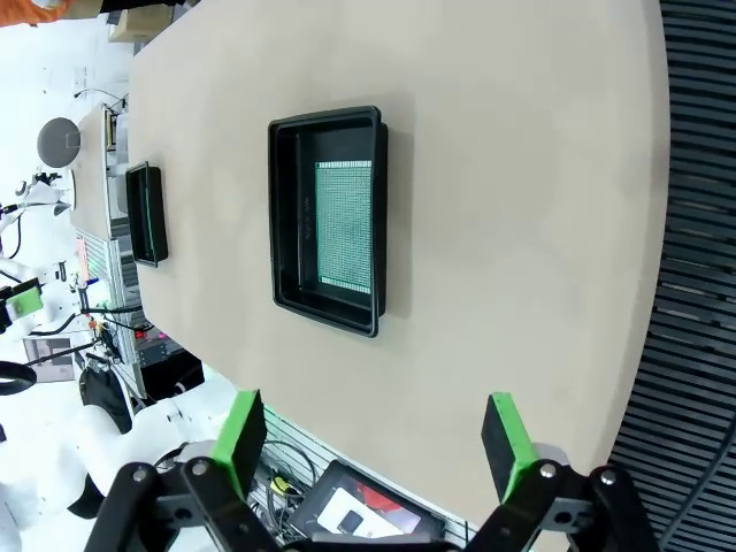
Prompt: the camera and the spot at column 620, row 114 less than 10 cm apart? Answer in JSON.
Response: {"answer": false}

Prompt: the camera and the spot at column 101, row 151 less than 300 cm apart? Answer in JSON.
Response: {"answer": true}

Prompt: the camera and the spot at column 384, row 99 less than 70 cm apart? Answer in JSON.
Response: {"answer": true}

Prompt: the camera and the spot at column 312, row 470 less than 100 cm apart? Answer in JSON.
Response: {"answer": true}

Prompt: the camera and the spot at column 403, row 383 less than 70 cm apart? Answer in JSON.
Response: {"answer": true}

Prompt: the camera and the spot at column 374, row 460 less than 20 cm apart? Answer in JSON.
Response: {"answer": false}

